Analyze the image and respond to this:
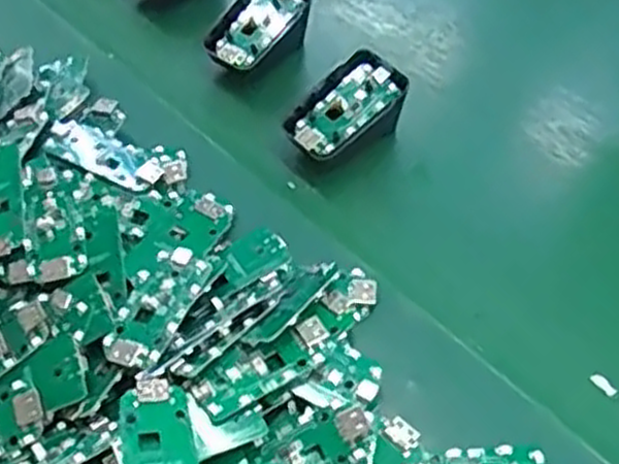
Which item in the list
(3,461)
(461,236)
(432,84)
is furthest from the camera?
(432,84)

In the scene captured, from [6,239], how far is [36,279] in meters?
0.026

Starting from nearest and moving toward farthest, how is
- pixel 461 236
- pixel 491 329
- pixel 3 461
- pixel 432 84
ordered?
pixel 3 461
pixel 491 329
pixel 461 236
pixel 432 84

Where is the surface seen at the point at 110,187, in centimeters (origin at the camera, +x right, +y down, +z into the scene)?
(-10.4, -2.4, 41.6)

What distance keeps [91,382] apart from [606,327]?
0.848ft

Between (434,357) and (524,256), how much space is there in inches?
3.87

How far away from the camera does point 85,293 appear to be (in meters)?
0.374

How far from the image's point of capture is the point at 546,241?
468mm

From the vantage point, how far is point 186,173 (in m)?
0.437

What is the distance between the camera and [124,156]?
432 mm

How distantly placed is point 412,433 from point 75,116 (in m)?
0.249

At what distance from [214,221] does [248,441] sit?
0.121 m

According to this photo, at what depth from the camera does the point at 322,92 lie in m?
0.463

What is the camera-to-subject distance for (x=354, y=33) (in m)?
0.543

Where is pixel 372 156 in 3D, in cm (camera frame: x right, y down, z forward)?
(3.7, -4.5, 47.4)

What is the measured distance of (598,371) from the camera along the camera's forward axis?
38.8cm

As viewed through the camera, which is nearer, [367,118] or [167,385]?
[167,385]

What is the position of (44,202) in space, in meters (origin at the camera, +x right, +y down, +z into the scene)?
(-0.133, -0.015, 0.399)

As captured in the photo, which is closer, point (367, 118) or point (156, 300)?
point (156, 300)

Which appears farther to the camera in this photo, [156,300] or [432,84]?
[432,84]

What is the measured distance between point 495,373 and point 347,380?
0.076 meters

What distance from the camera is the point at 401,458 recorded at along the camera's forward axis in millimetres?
344

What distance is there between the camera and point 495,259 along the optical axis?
439mm
